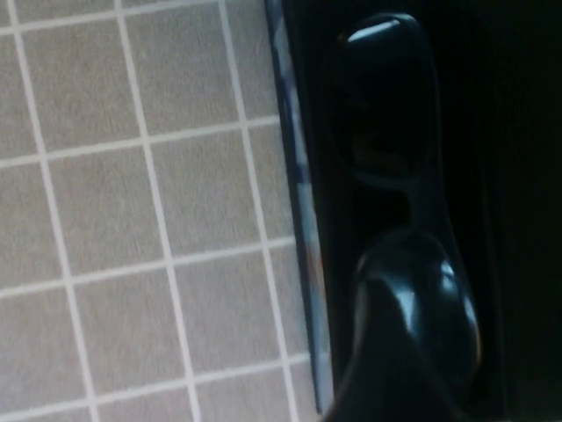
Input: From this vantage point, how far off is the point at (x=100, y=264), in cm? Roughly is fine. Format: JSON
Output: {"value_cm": 22}
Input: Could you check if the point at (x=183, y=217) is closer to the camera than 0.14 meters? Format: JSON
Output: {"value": false}
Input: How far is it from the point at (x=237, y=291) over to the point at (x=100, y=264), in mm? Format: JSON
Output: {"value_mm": 58}
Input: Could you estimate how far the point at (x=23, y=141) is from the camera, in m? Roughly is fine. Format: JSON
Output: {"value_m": 0.22}
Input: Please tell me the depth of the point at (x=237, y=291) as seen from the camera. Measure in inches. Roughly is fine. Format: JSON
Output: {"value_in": 9}
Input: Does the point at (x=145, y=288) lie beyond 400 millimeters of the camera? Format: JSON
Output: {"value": false}
